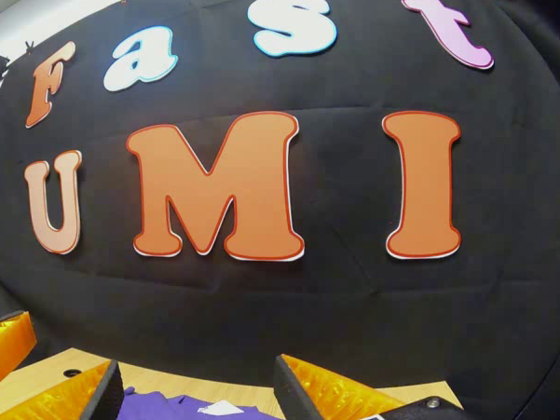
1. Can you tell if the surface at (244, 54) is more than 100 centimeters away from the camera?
no
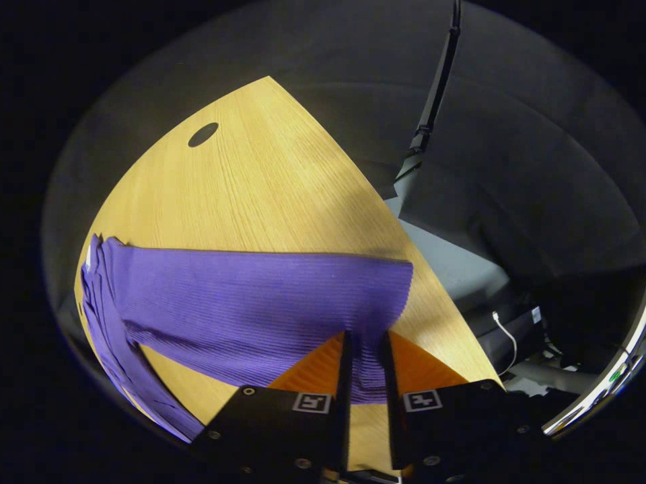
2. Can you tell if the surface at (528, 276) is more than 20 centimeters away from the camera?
yes
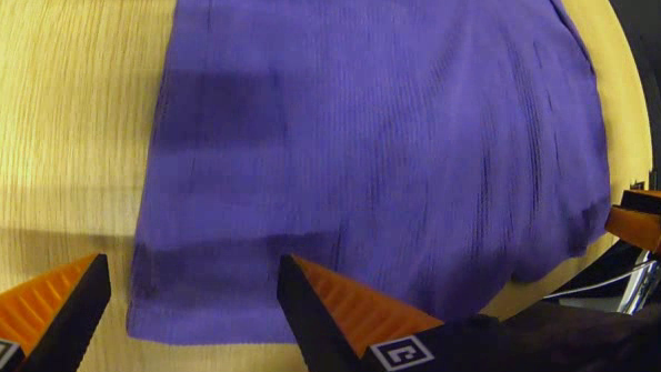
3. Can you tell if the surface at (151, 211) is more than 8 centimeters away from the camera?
yes
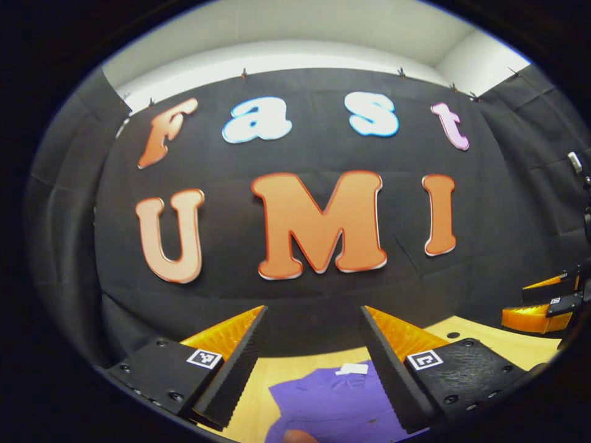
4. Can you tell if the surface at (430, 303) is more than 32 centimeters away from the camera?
yes
